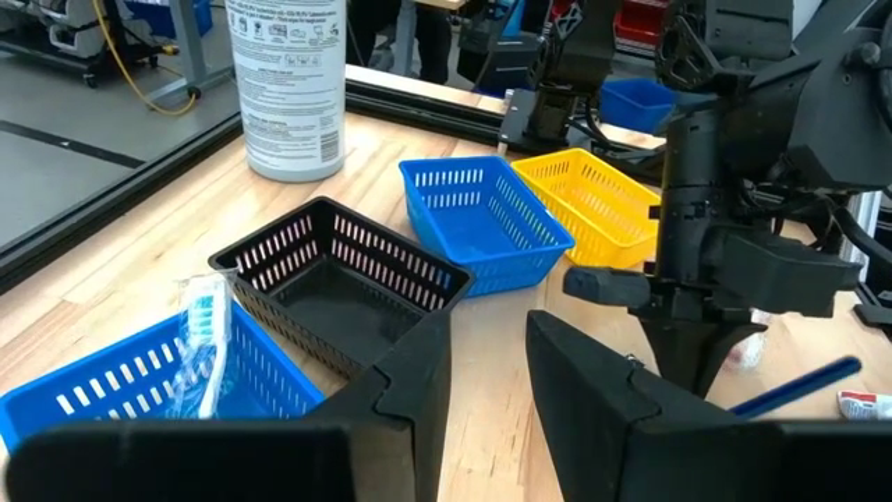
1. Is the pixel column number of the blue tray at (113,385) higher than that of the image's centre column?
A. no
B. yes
A
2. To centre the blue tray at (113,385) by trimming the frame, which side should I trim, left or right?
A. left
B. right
B
